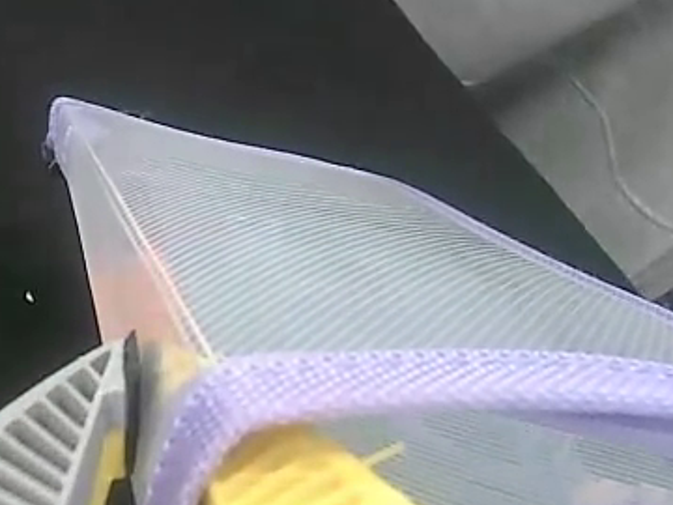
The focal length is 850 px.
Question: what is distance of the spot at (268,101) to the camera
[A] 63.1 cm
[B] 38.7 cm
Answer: [B]

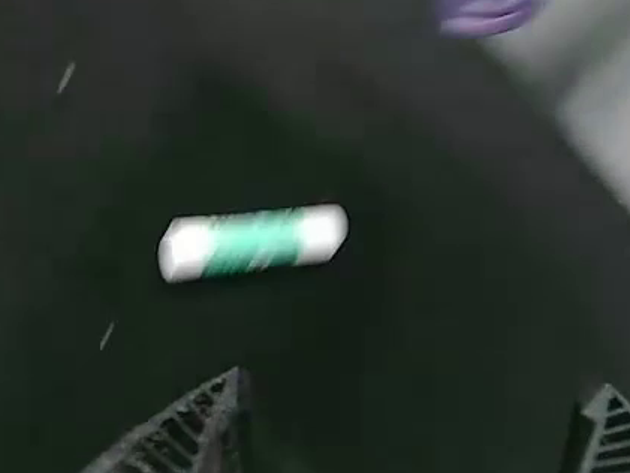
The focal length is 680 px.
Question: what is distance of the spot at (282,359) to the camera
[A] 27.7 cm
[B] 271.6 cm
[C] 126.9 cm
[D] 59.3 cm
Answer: [A]

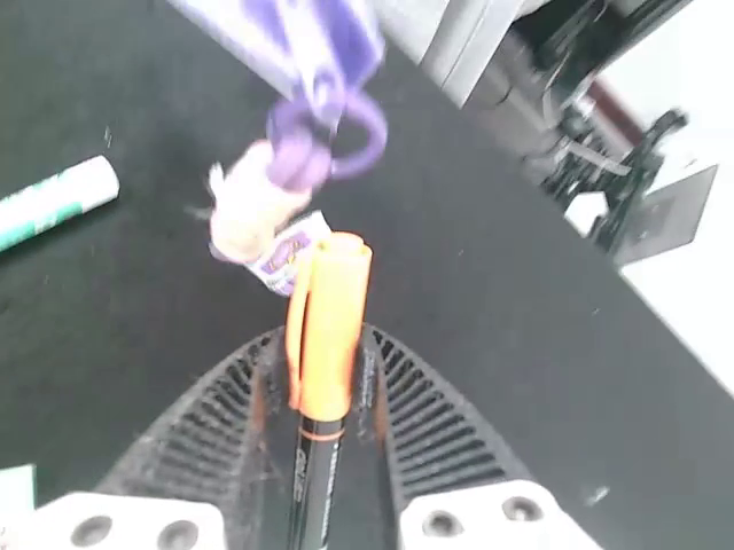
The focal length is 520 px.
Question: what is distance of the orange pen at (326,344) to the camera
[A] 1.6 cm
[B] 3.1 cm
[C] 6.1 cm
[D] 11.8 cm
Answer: [D]

